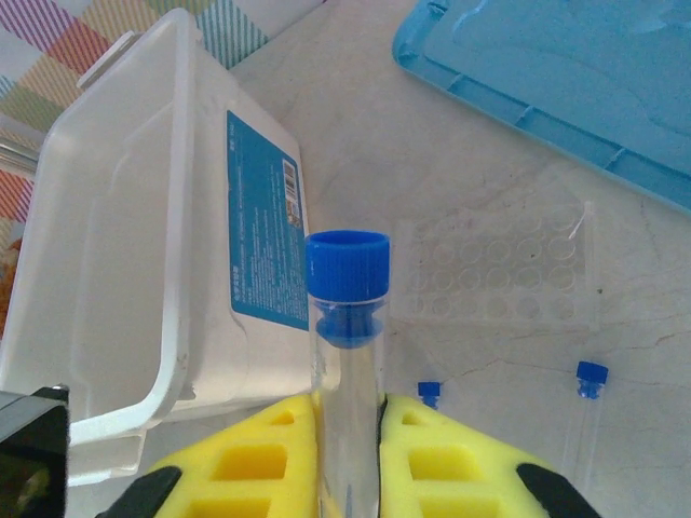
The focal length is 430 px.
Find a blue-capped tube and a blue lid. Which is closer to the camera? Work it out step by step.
Blue-capped tube: at (347, 259), depth ≈ 7.3 cm
Blue lid: at (588, 371), depth ≈ 25.1 cm
Depths: 7.3 < 25.1
Closer: blue-capped tube
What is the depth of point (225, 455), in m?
0.069
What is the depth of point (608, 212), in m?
0.279
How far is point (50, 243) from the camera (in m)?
0.402
